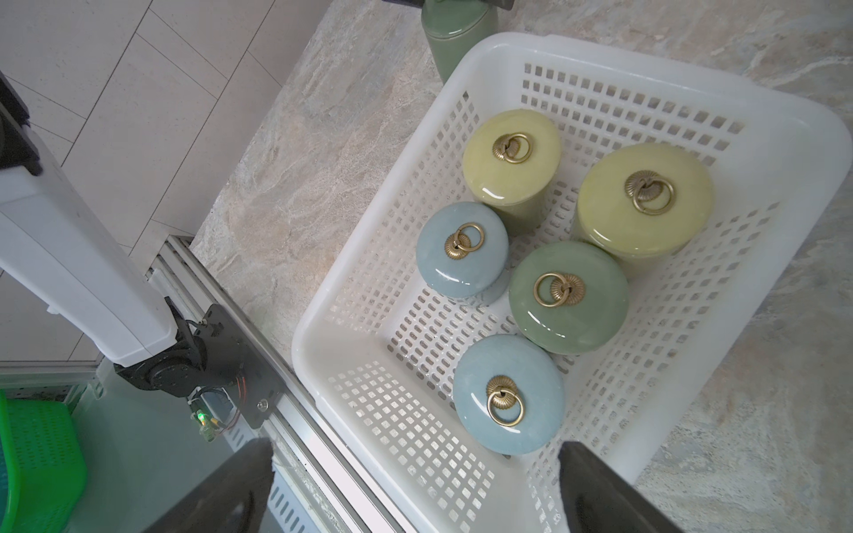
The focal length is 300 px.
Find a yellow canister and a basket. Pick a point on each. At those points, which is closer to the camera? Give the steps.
Yellow canister: pixel (511, 158), depth ≈ 24.6 cm
Basket: pixel (383, 337), depth ≈ 37.4 cm
Depths: 24.6 < 37.4
Closer: yellow canister
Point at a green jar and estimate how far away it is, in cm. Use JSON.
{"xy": [567, 284], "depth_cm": 21.2}
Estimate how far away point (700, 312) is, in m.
0.195
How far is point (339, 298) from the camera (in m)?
0.301
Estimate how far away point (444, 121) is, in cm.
28.5
